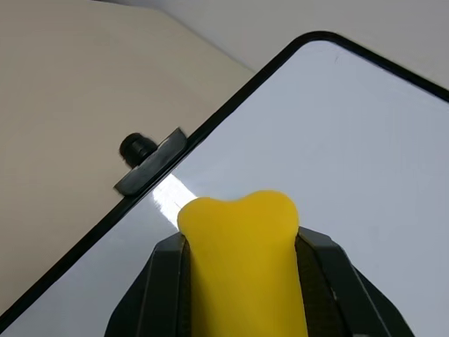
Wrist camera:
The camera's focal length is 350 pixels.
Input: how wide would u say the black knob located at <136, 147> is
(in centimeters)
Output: 1.2 centimeters
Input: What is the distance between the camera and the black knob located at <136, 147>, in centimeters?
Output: 12.9 centimeters
